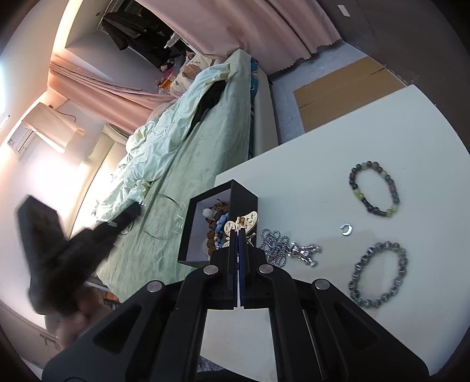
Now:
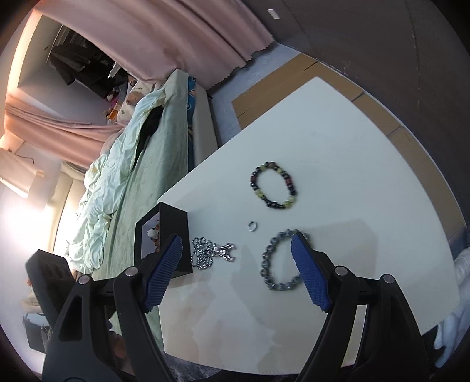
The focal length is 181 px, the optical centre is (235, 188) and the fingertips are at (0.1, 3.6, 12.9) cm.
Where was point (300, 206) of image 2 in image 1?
[402, 217]
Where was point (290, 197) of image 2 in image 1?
[393, 205]
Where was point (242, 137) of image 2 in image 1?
[334, 127]
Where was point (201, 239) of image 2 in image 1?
[275, 233]
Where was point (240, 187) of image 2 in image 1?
[329, 182]
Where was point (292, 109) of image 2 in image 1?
[391, 112]
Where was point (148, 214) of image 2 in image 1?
[211, 191]
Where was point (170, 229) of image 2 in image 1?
[238, 213]
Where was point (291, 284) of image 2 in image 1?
[380, 301]
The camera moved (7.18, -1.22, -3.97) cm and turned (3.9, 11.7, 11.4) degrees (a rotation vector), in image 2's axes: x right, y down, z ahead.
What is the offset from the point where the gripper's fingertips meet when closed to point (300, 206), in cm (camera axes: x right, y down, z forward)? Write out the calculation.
Match in image 1: (402, 217)
Lens distortion: too large to triangulate
Depth by eye: about 19.5 cm
Right of the camera: about 7.4 cm
Down from the camera: about 2.0 cm
From the fingertips = (right, down, depth) - fingertips = (7.4, 2.0, 19.5) - (0.1, 3.6, 12.9) = (7.3, -1.6, 6.6) cm
Between the fingers? no
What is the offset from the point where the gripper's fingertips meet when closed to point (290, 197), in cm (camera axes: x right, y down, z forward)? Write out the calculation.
Match in image 1: (393, 205)
Lens distortion: too large to triangulate
Depth by eye: about 20.5 cm
Right of the camera: about 6.4 cm
Down from the camera: about 1.0 cm
From the fingertips = (right, down, depth) - fingertips = (6.4, 1.0, 20.5) - (0.1, 3.6, 12.9) = (6.3, -2.6, 7.6) cm
Between the fingers? no
